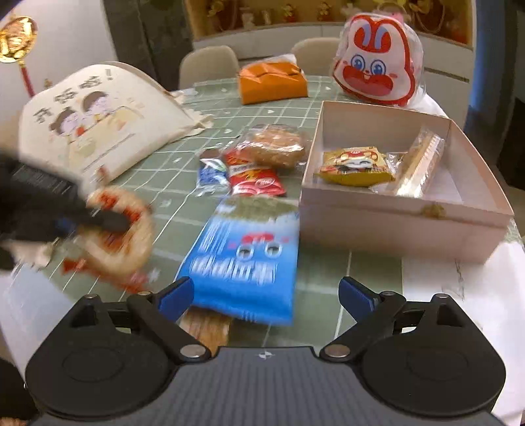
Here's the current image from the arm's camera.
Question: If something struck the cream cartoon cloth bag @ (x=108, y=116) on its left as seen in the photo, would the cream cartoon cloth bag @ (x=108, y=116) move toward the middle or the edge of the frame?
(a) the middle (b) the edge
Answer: (a)

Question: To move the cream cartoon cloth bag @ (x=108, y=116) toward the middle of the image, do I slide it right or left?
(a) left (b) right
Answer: (b)

